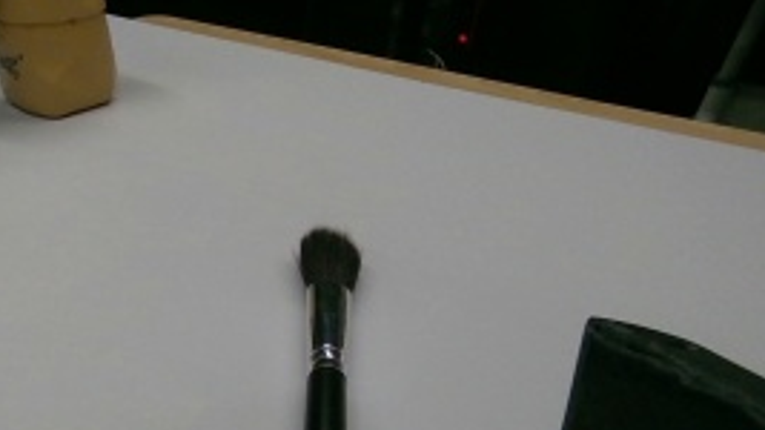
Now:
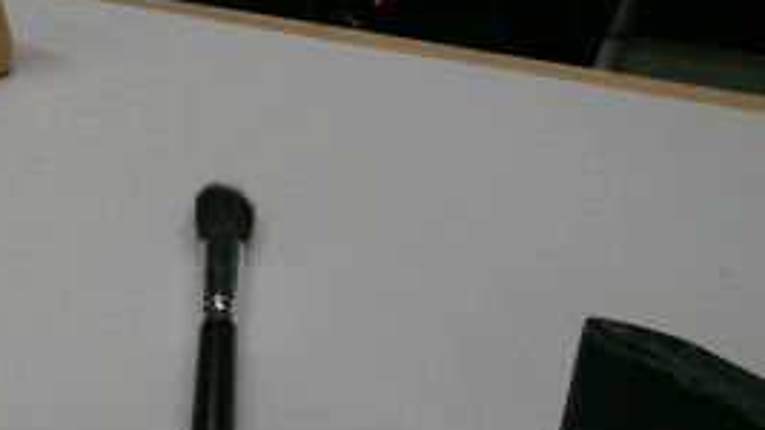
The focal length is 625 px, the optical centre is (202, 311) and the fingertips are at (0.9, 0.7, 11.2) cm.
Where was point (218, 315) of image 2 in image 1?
[327, 364]
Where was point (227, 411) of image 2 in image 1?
out of view
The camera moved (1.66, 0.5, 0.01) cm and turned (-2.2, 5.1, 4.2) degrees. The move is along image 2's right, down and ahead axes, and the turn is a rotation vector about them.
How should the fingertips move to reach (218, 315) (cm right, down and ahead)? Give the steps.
In image 1: (327, 364)
Lens distortion: small
Without the rotation = (327, 364) rotated by (2.2, -5.1, -4.2) degrees = (272, 332)
Parallax in x = 272 − 218 = 54 px
Pixels from centre = 272 − 202 = 70 px
Depth = (focal length × move right − pixels from centre × move ahead) / parallax = (625 × 1.66 − 70 × 0.01) / 54 = (1037.5 − 0.7) / 54 = 1036.8 / 54 = 19.2 cm
Right of the camera = (x − centre x) × depth / focal length = (218 − 202) × 19.2 / 625 = 0.5 cm
Down from the camera = (y − centre y) × depth / focal length = (315 − 311) × 19.2 / 625 = 0.1 cm
Offset = (right, down, depth) − fingertips = (0.5, 0.1, 19.2) − (0.9, 0.7, 11.2) = (-0.4, -0.6, 8.0) cm
Would closing now pinch that exact spot? no
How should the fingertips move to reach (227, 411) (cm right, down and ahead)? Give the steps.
In image 1: out of view, so can't triangulate
Estimated depth ≈ 16.2 cm
Right of the camera = (x − centre x) × depth / focal length = (227 − 202) × 16.2 / 625 = 0.6 cm
Down from the camera = (y − centre y) × depth / focal length = (411 − 311) × 16.2 / 625 = 2.6 cm
Offset = (right, down, depth) − fingertips = (0.6, 2.6, 16.2) − (0.9, 0.7, 11.2) = (-0.3, 1.9, 5.0) cm
Would closing now pinch that exact spot? no
